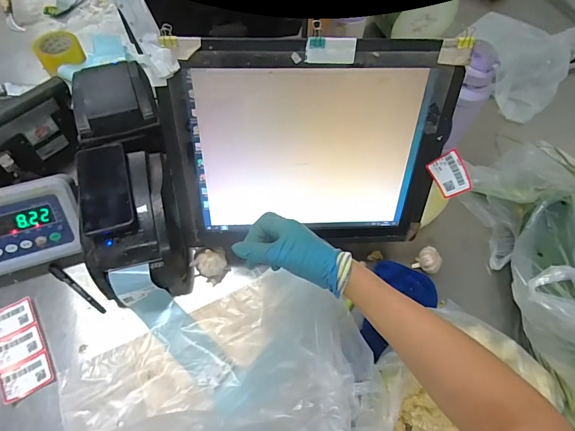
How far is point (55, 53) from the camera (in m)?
0.925
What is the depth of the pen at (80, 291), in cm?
65.7
